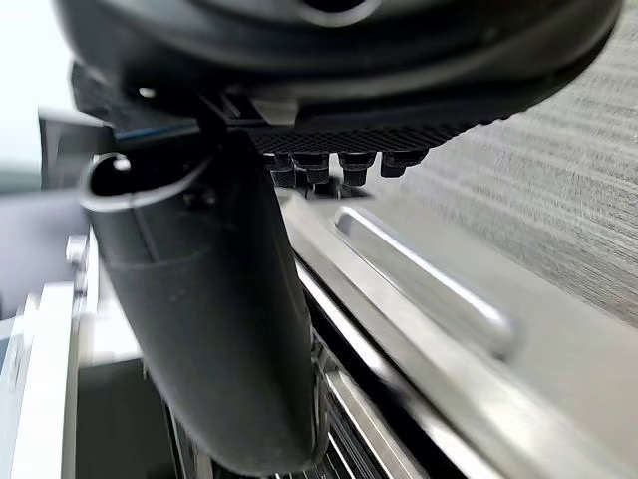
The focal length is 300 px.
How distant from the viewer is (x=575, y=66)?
5.6cm

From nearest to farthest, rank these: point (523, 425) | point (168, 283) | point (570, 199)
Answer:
point (168, 283) → point (523, 425) → point (570, 199)

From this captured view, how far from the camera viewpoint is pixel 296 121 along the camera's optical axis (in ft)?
0.213

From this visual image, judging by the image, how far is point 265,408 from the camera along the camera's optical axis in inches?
2.86

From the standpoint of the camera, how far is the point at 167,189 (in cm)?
4.7

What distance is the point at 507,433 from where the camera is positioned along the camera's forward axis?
0.377 ft

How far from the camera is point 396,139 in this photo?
7.5 centimetres

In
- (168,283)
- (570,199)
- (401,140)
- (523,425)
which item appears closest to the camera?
(168,283)

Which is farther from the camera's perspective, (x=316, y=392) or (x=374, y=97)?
(x=316, y=392)

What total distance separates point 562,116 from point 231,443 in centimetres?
76.4

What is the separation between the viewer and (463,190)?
2.349ft

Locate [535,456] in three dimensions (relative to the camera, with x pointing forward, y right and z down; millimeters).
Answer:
(108, 77, 77)

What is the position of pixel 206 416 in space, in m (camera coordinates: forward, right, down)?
(0.073, -0.029, 0.042)

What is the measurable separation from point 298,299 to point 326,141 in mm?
42

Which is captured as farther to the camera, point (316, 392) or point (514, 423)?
point (514, 423)

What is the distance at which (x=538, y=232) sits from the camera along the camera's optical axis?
2.024 feet

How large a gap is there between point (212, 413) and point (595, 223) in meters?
0.713

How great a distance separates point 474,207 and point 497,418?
663 mm

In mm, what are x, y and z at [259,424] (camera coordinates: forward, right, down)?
(74, -16, 45)

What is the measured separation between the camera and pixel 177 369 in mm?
65

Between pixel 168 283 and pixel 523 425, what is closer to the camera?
pixel 168 283

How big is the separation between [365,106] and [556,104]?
73.1 centimetres

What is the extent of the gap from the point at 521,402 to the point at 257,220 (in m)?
0.134
